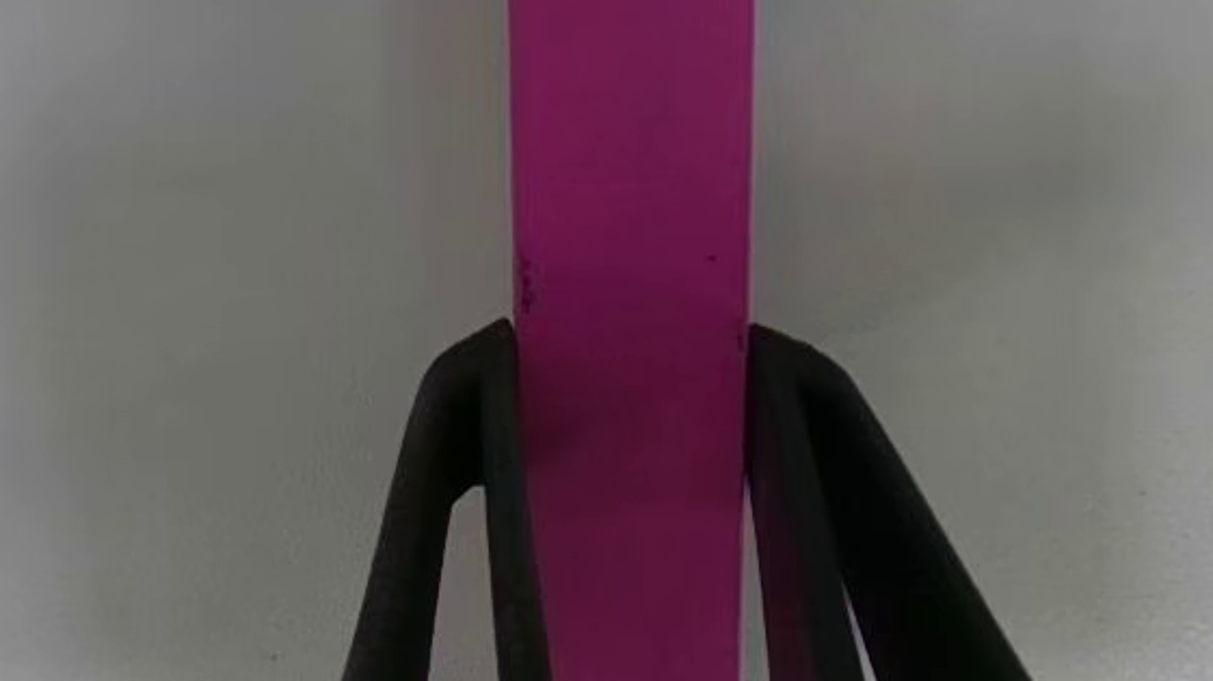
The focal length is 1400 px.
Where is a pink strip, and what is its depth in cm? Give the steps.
Pixel: (632, 98)
Opposite edges: (515, 323), (749, 323)
Size in pixels = 749 − 515 = 234 px
Real size ≈ 1.9 cm
Depth = focal length × real size / size in pixels = 1400 × 1.9 / 234 = 11.4 cm
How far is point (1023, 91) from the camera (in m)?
0.12
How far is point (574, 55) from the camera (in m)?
0.10
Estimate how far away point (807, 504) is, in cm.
10.0
